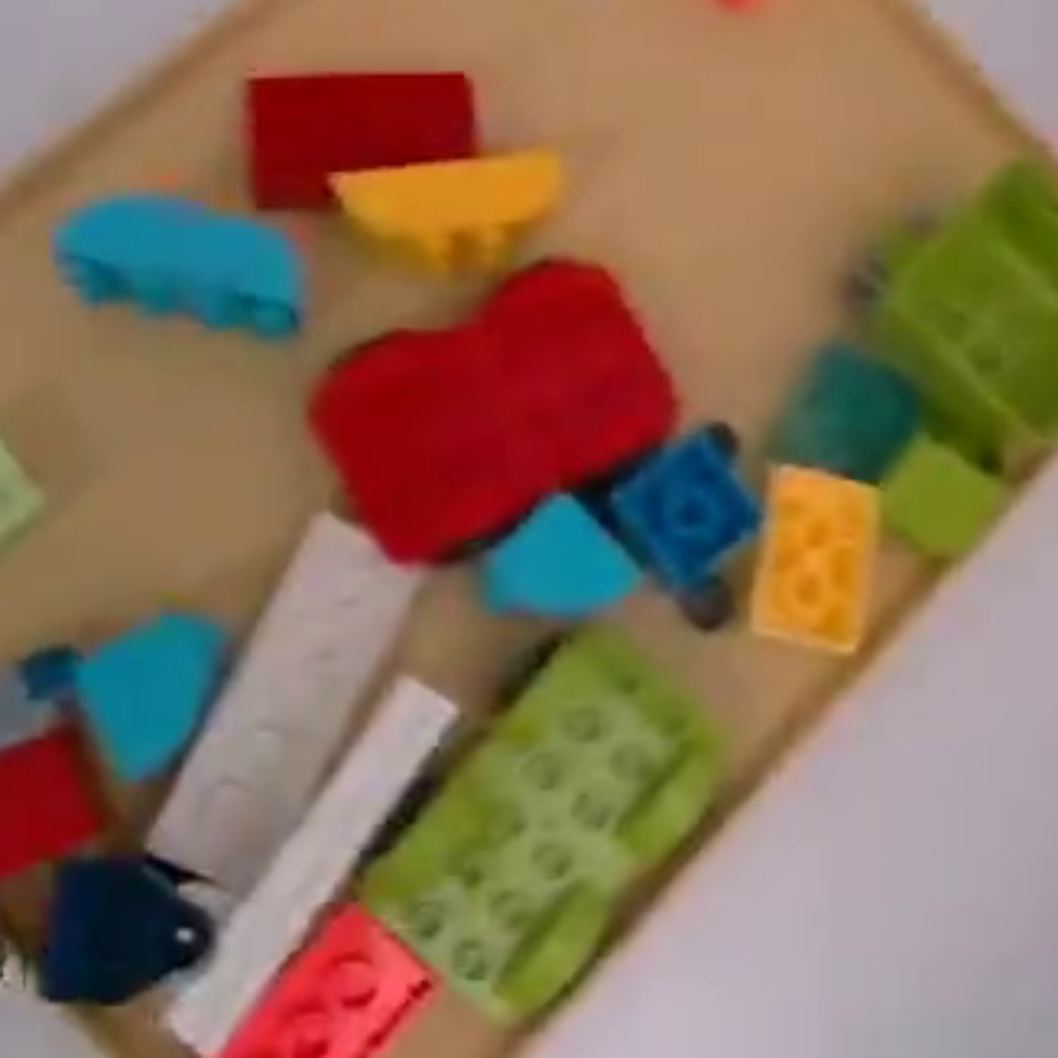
[INFO] the yellow brick seen at [812, 563] measured length: 5 cm
[INFO] depth to the dark red brick seen at [365, 141]: 35 cm
[INFO] estimated width of the yellow brick seen at [812, 563]: 3 cm
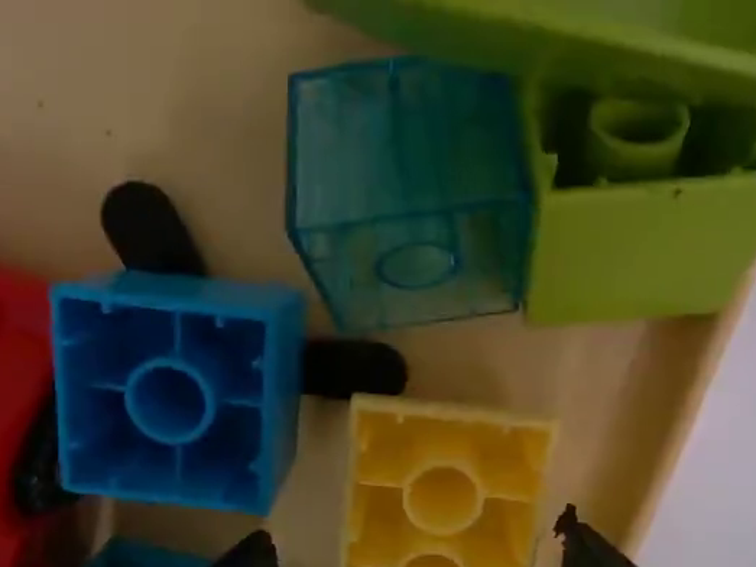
[INFO] depth to the yellow block seen at [441, 537]: 9 cm
[INFO] estimated width of the blue block seen at [284, 404]: 4 cm
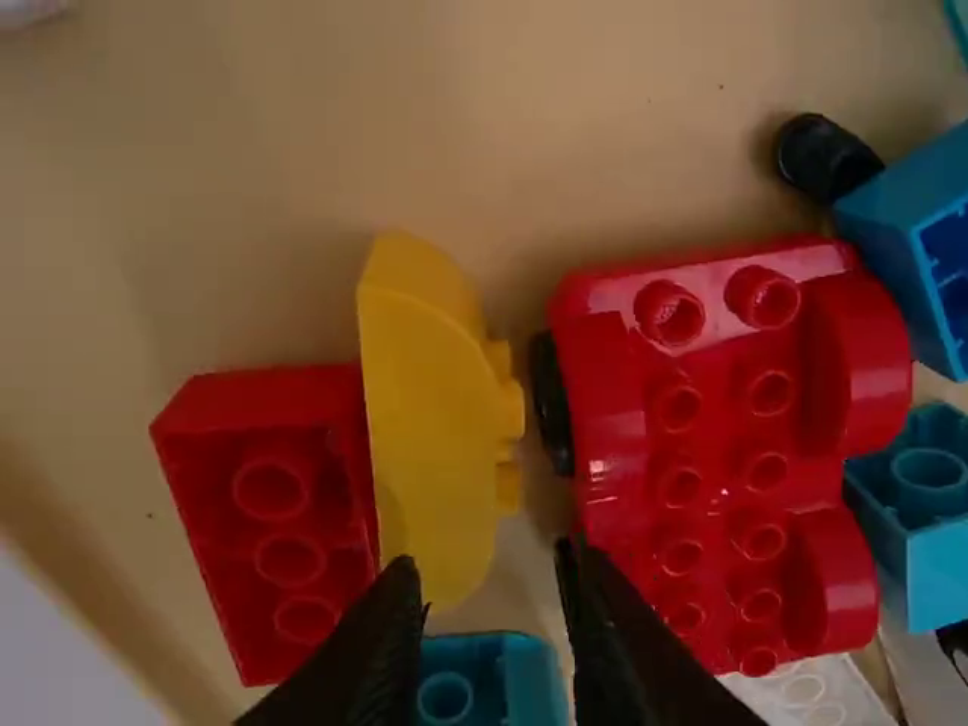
[INFO] depth to the red block seen at [279, 528]: 10 cm
